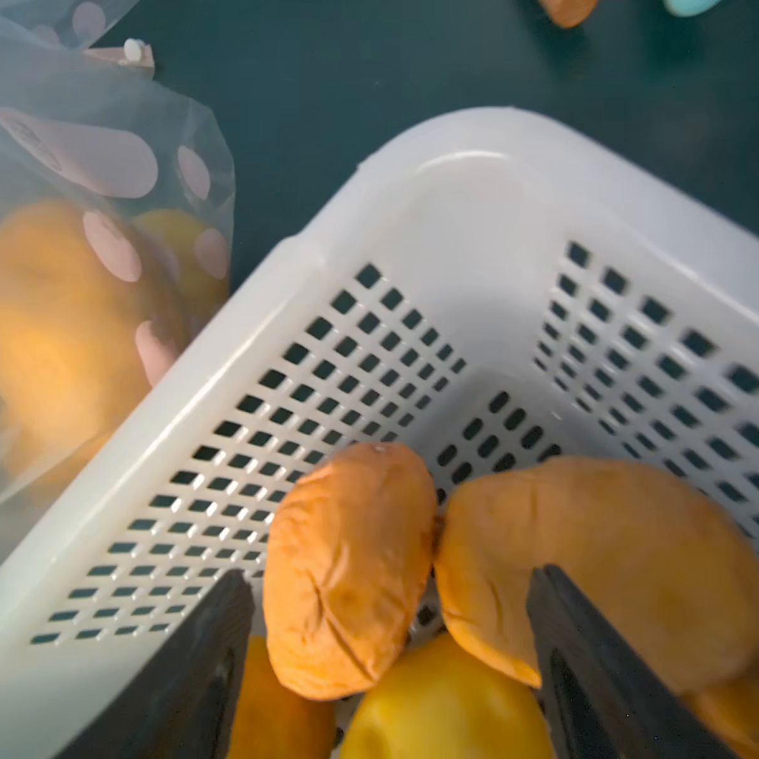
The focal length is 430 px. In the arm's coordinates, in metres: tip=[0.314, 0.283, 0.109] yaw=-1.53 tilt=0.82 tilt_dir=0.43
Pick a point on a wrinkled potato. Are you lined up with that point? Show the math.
Wrinkled potato: at (346, 572)
Going straight down, the gripper lands at: (436, 570)
Offset right in the image ~ -0.021 m
Offset up in the image ~ 0.001 m
Image right, in the arm's axes = (cos(yaw), sin(yaw)) = (cos(-1.53), sin(-1.53)) = (0.041, -0.999)
Image up, in the arm's axes = (-sin(yaw), cos(yaw)) = (0.999, 0.041)
Move = offset right * image right + offset up * image up = -0.021 * (0.041, -0.999) + 0.001 * (0.999, 0.041) = (0.000, 0.021) m
Target = tip + move = (0.314, 0.283) + (0.000, 0.021) = (0.314, 0.304) m
Distance to move = sqrt(0.000**2 + 0.021**2) = 0.021 m
Lined up (within 0.02 m)? 0.021 >= 0.02, so no
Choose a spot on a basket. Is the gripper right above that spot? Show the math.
Basket: at (463, 190)
Going straight down, the gripper lands at: (436, 570)
Offset right in the image ~ 0.022 m
Offset up in the image ~ 0.095 m
Image right, in the arm's axes = (cos(yaw), sin(yaw)) = (cos(-1.53), sin(-1.53)) = (0.041, -0.999)
Image up, in the arm's axes = (-sin(yaw), cos(yaw)) = (0.999, 0.041)
Move = offset right * image right + offset up * image up = 0.022 * (0.041, -0.999) + 0.095 * (0.999, 0.041) = (0.096, -0.018) m
Target = tip + move = (0.314, 0.283) + (0.096, -0.018) = (0.410, 0.265) m
Distance to move = sqrt(0.096**2 + (-0.018)**2) = 0.098 m
Lined up (within 0.02 m)? 0.098 >= 0.02, so no
